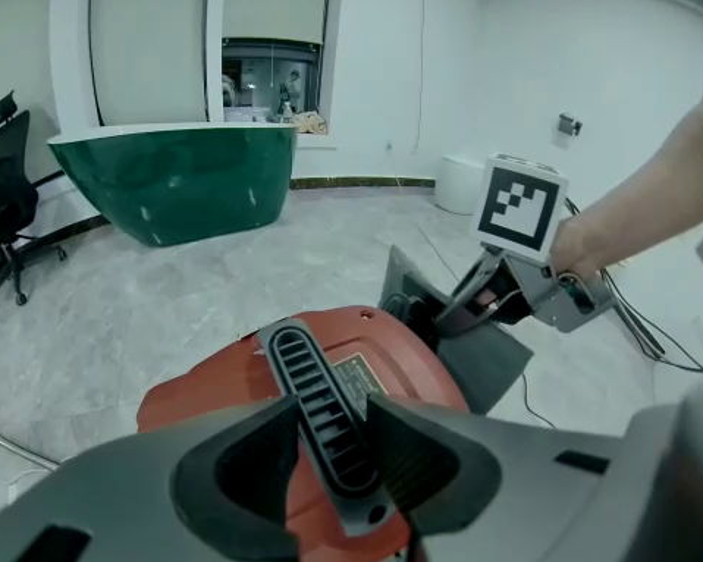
<question>For my depth test, please say which of the black handle seen at x=322, y=410 and the surface at x=354, y=166 is the farther object. Return JSON.</question>
<answer>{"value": "surface at x=354, y=166"}</answer>
<question>the surface at x=251, y=379 vs the surface at x=354, y=279, which is further away
Return JSON.</question>
<answer>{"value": "surface at x=354, y=279"}</answer>
<question>depth check: the surface at x=282, y=304 vs the surface at x=514, y=236, which is farther
Return JSON.</question>
<answer>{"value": "surface at x=282, y=304"}</answer>
<question>ok so the surface at x=413, y=385 and the surface at x=132, y=327, which one is further away from the camera in this shot
Return JSON.</question>
<answer>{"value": "surface at x=132, y=327"}</answer>
<question>Say how far the surface at x=413, y=385 is from the black handle seen at x=322, y=410. Give it in cm. Return JSON.</question>
<answer>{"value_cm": 9.1}</answer>
